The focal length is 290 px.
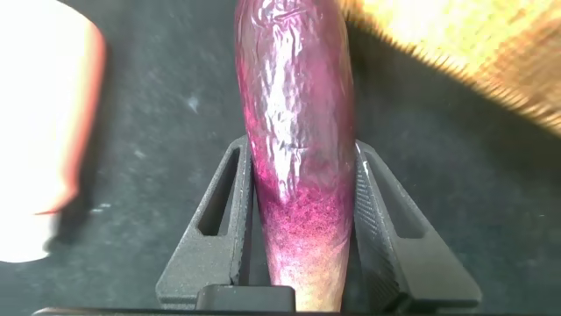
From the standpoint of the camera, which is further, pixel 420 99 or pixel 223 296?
pixel 420 99

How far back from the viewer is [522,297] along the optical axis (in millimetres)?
120

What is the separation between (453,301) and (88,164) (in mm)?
160

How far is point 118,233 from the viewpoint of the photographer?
140 mm

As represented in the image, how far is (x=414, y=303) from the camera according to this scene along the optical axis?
0.065 meters

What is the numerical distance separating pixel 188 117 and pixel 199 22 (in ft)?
0.155

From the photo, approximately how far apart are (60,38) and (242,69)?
0.284 feet

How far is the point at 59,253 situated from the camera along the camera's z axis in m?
0.142

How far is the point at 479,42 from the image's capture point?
0.105m

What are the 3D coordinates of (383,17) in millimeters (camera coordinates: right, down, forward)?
(45, -61, 120)

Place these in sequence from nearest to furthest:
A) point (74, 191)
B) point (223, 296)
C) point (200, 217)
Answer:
1. point (223, 296)
2. point (200, 217)
3. point (74, 191)

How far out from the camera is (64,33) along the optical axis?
0.121m

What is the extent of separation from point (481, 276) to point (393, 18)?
0.117 metres

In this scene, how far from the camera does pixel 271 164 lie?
0.097m

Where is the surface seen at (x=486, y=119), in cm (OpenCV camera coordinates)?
(9.2, -1.8, 12.5)

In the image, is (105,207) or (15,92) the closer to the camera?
(15,92)

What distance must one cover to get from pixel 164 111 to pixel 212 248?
89 mm

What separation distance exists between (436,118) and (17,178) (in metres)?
0.185

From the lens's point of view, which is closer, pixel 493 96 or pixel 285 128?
pixel 285 128

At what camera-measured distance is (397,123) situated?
0.423 ft

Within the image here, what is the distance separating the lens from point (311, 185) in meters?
0.096

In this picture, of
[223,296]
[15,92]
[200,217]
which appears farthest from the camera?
[15,92]

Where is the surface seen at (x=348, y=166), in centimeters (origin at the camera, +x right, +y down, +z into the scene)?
(2.5, 0.2, 10.0)
